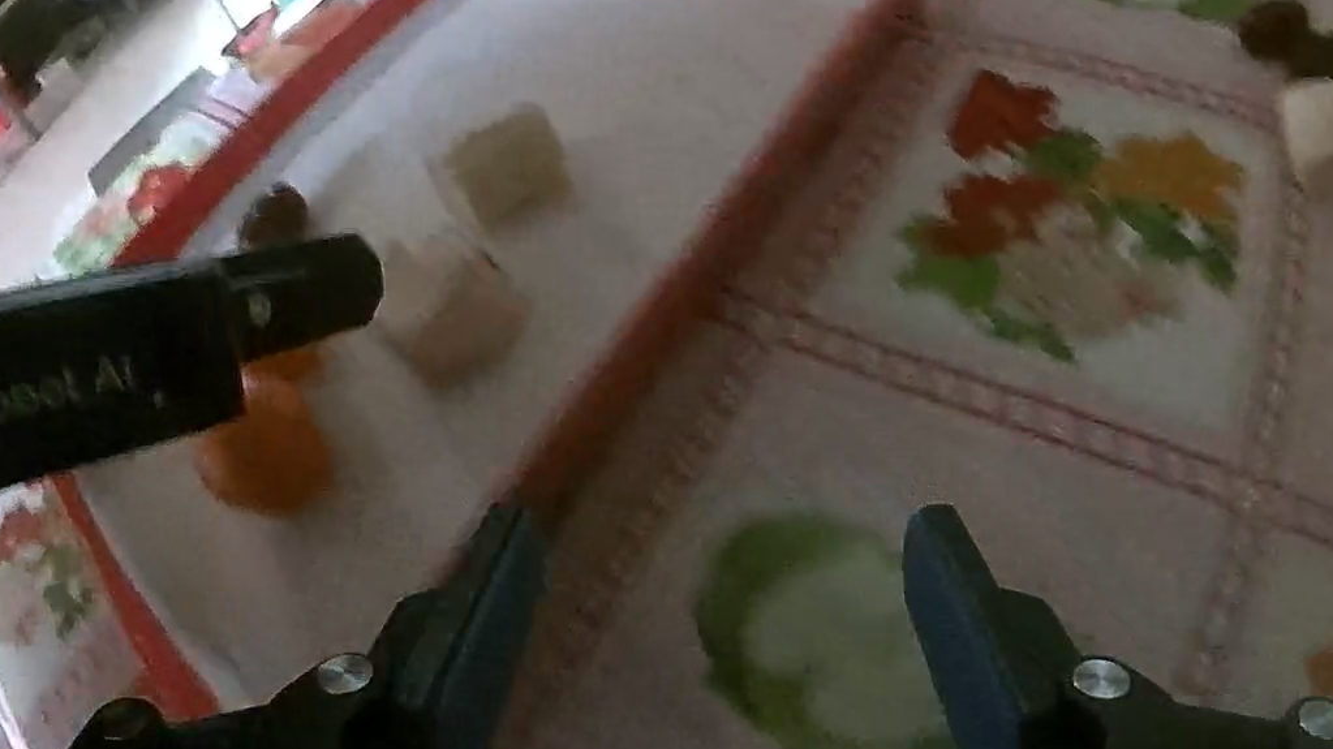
the pale cut block @ 506,164 width, estimated (centimetres):
3.1
the tray @ 693,47 z-depth (centimetres):
26.3
the pale cut block @ 506,164 camera range (centimetres):
21.5
line length the pale cut block @ 506,164 to the tray @ 693,47 (centimetres):
8.6
